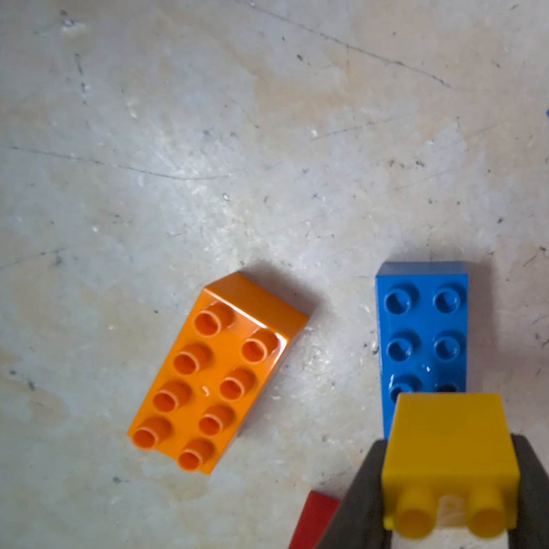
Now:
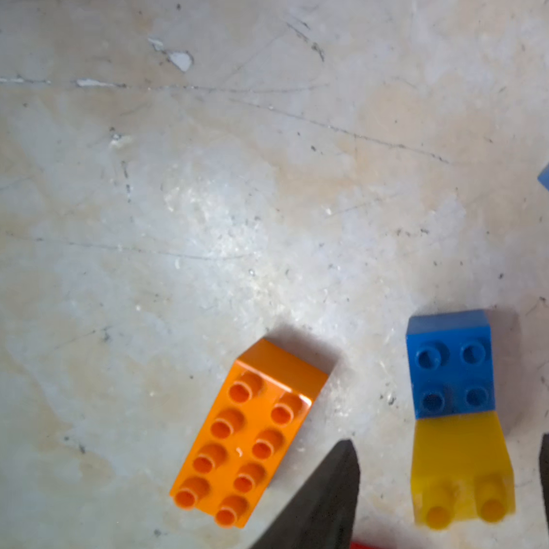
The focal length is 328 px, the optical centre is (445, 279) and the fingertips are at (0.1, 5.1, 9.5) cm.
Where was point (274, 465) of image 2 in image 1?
[244, 407]
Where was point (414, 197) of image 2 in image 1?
[411, 123]
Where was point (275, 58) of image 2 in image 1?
out of view
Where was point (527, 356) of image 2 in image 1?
[522, 309]
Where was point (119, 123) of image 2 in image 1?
[72, 7]
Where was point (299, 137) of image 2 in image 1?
[284, 42]
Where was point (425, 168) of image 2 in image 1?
[424, 91]
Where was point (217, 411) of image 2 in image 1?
[181, 345]
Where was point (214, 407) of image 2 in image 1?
[178, 340]
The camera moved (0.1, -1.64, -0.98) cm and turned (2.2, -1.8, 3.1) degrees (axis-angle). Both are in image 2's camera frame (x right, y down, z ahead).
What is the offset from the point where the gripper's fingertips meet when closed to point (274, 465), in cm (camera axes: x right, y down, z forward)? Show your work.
Same point in image 1: (244, 407)
Lens distortion: small, but non-square pixels can throw off triangulation
Estimated depth ≈ 12.9 cm
Right of the camera ≈ -6.8 cm
Down from the camera ≈ 6.8 cm
Offset = (right, down, depth) − fingertips = (-6.8, 6.8, 12.9) − (0.1, 5.1, 9.5) = (-6.9, 1.7, 3.4) cm
Between the fingers? no
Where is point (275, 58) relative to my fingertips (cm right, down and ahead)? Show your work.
Same point in image 1: out of view, so can't triangulate
Estimated depth ≈ 11.8 cm
Right of the camera ≈ -6.2 cm
Down from the camera ≈ -7.4 cm
Offset = (right, down, depth) − fingertips = (-6.2, -7.4, 11.8) − (0.1, 5.1, 9.5) = (-6.3, -12.5, 2.3) cm
Between the fingers? no
